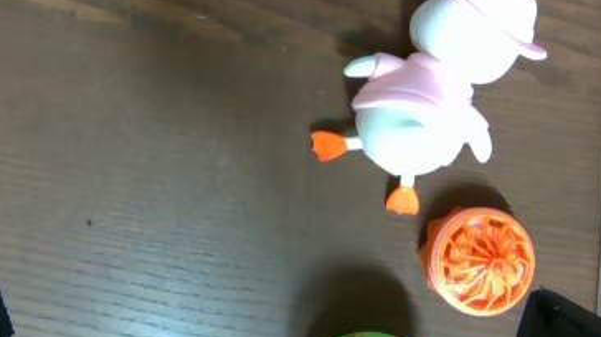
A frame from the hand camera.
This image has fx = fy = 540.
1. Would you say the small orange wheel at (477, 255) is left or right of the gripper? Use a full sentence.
With respect to the fingers, the small orange wheel at (477, 255) is located on the right.
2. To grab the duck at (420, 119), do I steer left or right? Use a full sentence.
The side of the gripper that the duck at (420, 119) is on is the right.
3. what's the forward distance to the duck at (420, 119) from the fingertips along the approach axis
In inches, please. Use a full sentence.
The forward distance from the fingertips along the approach axis to the duck at (420, 119) is 6in.
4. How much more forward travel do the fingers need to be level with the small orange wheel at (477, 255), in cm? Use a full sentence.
In the pointing direction, the distance still to close between the jaws and the small orange wheel at (477, 255) is 13cm.
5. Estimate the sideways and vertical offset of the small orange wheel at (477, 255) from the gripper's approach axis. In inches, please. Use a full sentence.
The sideways and vertical offset from the gripper's axis to the small orange wheel at (477, 255) is 4in to the right and 4in down.
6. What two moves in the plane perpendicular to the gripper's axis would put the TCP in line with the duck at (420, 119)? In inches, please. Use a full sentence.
The sideways and vertical offset from the gripper's axis to the duck at (420, 119) is 3in to the right and 1in down.
